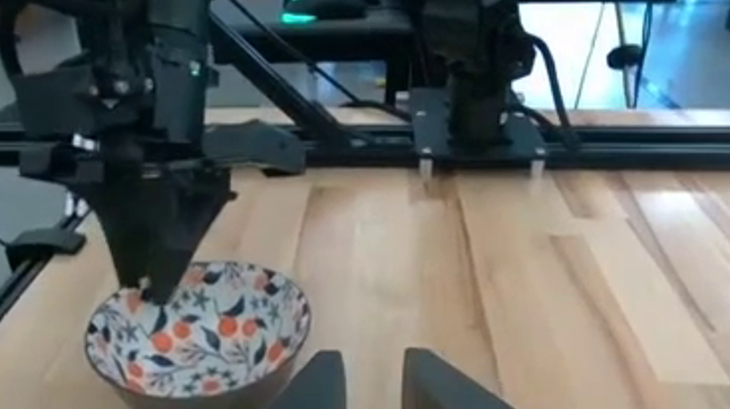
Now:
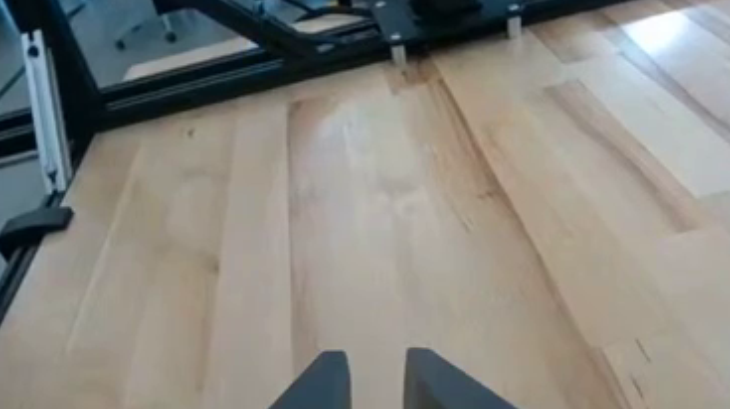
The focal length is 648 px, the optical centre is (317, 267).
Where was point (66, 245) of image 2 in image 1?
[72, 270]
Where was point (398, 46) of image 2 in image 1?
[427, 160]
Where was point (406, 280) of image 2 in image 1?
[376, 393]
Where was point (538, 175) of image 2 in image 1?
[522, 321]
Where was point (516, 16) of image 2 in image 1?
[540, 160]
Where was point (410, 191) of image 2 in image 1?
[402, 305]
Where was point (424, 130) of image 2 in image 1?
[430, 247]
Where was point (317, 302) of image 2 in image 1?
hidden
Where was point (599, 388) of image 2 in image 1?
out of view
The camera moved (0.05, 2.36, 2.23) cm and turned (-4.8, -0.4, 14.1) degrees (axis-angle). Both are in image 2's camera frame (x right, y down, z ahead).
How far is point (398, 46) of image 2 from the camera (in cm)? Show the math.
Same point in image 1: (427, 160)
Lens distortion: small
Without the rotation = (427, 160) rotated by (4.8, 0.4, -14.1) degrees = (397, 79)
Shift in y = 79 - 46 = 33 px
Pixels from centre = 79 - 267 = -188 px
Depth = (focal length * move down - pixels from centre * move ahead) / shift = (648 * 2.36 - (-188) * 2.23) / 33 = (1529.28 - (-419.24)) / 33 = 1948.52 / 33 = 59.0 cm
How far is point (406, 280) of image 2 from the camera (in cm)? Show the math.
Same point in image 1: (376, 393)
Lens distortion: small
Without the rotation = (376, 393) rotated by (4.8, 0.4, -14.1) degrees = (402, 320)
Shift in y = 320 - 280 = 40 px
Pixels from centre = 320 - 267 = 53 px
Depth = (focal length * move down - pixels from centre * move ahead) / shift = (648 * 2.36 - 53 * 2.23) / 40 = (1529.28 - 118.19) / 40 = 1411.09 / 40 = 35.3 cm
